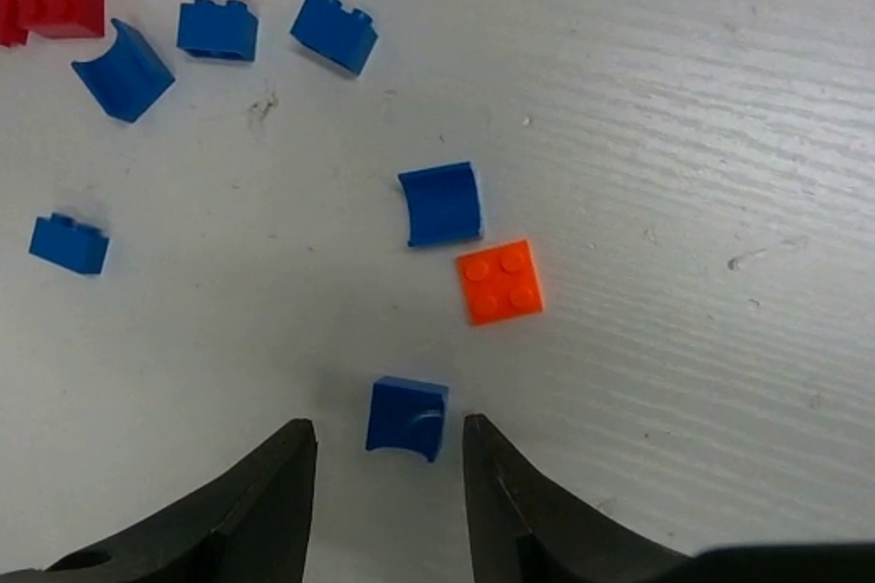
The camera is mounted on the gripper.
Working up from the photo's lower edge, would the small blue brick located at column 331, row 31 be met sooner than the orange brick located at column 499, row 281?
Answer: no
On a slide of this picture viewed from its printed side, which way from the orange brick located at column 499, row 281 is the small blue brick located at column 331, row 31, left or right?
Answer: left
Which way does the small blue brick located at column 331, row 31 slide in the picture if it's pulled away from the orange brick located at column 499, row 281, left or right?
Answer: left
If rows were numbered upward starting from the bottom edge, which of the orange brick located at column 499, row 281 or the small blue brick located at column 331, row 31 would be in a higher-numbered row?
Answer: the small blue brick
